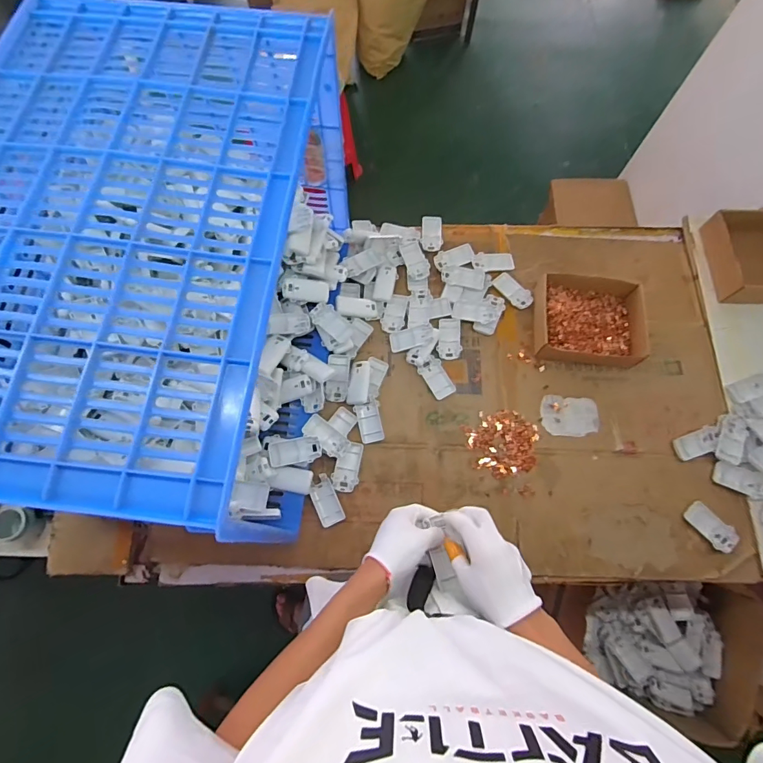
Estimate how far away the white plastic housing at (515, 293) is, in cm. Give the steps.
Edges: (495, 277), (530, 306)
Real size ≈ 10.0 cm
Size in the image = √((530 - 495)² + (306 - 277)²) = 45 px
Focal length ≈ 430 px
Distance from the camera = focal length × real size / size in the image = 430 × 10.0 / 45 = 95.6 cm
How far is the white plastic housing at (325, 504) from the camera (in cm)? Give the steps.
Edges: (318, 475), (339, 523)
Real size ≈ 9.9 cm
Size in the image = √((339 - 318)² + (523 - 475)²) = 52 px
Distance from the camera = focal length × real size / size in the image = 430 × 9.9 / 52 = 81.9 cm
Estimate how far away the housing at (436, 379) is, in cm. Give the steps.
Edges: (425, 361), (449, 396)
Real size ≈ 8.7 cm
Size in the image = √((449 - 425)² + (396 - 361)²) = 42 px
Distance from the camera = focal length × real size / size in the image = 430 × 8.7 / 42 = 89.1 cm
